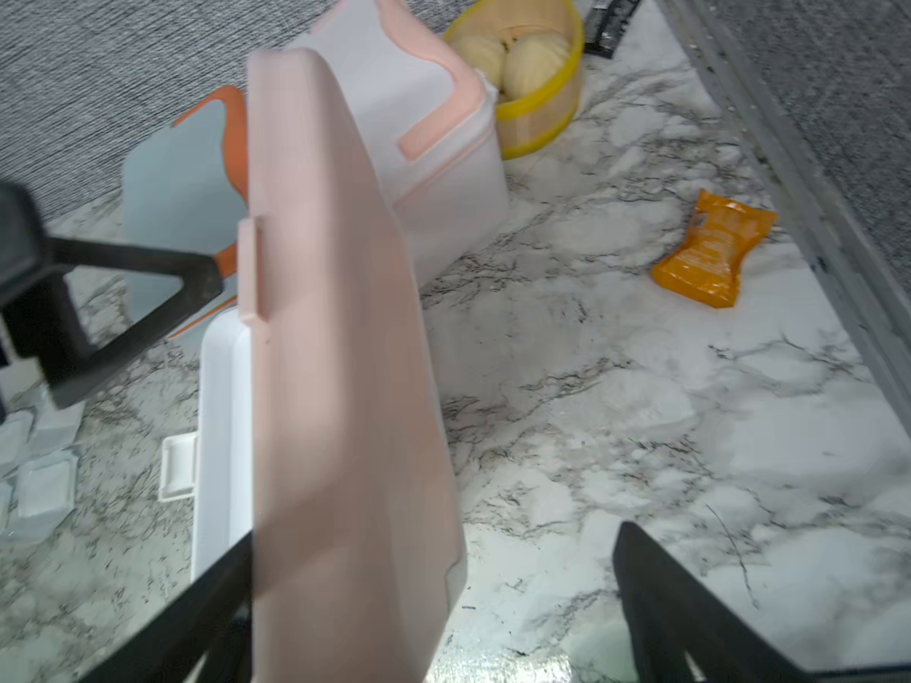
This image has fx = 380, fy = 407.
Pointing the fingers straight at the white kit at pixel (435,147) calls for a shift of 1cm to the left and 8cm up.
To line up with the orange wrapper at pixel (711,247), the gripper must shift right.
The forward distance from the fingertips along the approach axis to the orange wrapper at pixel (711,247) is 27cm.
To be level with the white kit at pixel (435,147), the gripper must still advance 25cm.
